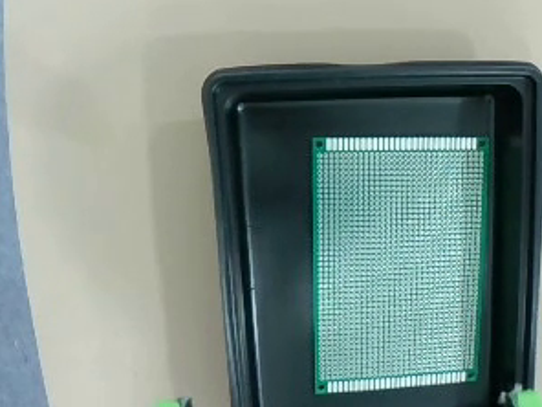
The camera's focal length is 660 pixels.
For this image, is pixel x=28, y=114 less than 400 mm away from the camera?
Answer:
Yes
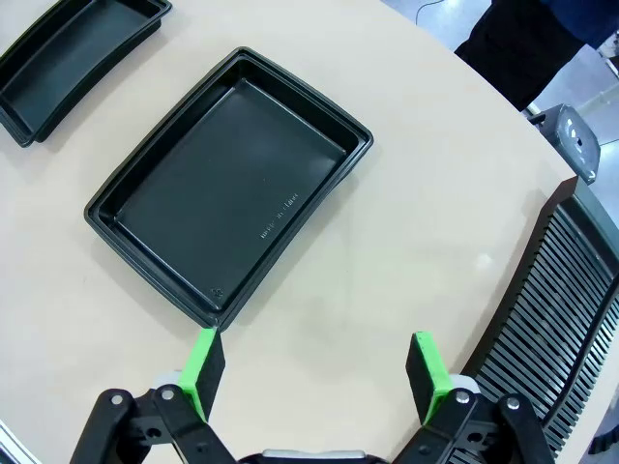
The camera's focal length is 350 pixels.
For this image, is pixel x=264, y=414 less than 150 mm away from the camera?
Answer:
No
